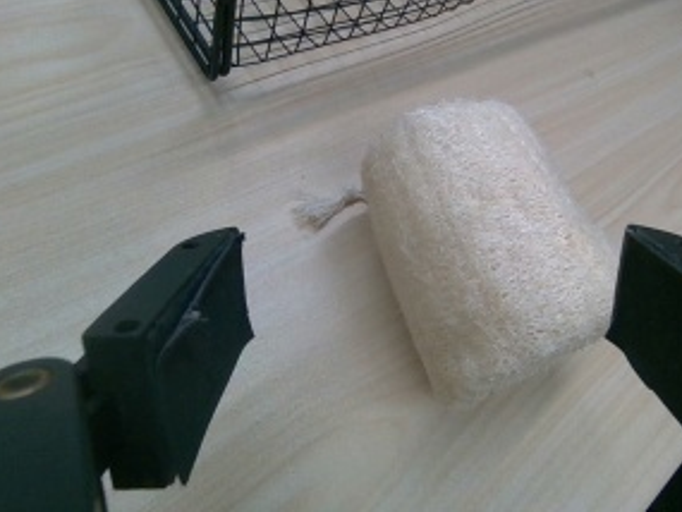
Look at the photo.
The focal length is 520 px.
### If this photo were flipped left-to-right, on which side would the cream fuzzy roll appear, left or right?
left

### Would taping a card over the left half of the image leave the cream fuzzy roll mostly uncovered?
yes

